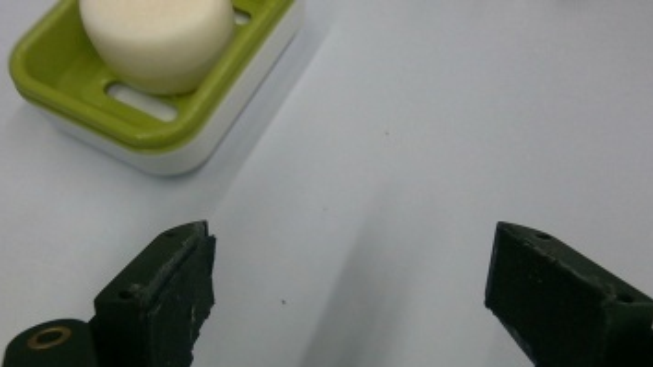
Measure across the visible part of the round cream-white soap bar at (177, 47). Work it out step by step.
Physical size: about 5.5 cm
Edges: (94, 47), (225, 47)
Size in pixels = 225 - 94 = 131 px
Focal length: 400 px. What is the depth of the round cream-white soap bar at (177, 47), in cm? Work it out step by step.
Depth = focal length * physical size / size in pixels = 400 * 5.5 / 131 = 16.8 cm
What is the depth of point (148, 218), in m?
0.184
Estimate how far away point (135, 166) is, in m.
0.177
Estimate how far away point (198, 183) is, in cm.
19.0
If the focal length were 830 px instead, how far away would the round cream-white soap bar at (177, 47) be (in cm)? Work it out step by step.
Depth = focal length * physical size / size in pixels = 830 * 5.5 / 131 = 34.8 cm
